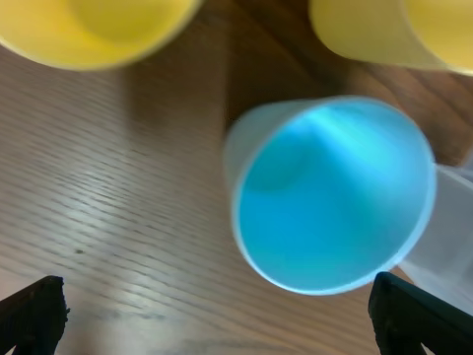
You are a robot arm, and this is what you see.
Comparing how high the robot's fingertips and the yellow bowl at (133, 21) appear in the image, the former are lower.
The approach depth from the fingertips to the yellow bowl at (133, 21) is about 11.0 centimeters.
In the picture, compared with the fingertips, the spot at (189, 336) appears lower.
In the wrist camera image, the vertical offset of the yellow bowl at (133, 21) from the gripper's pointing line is 7.2 centimeters up.
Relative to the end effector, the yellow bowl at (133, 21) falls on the left.
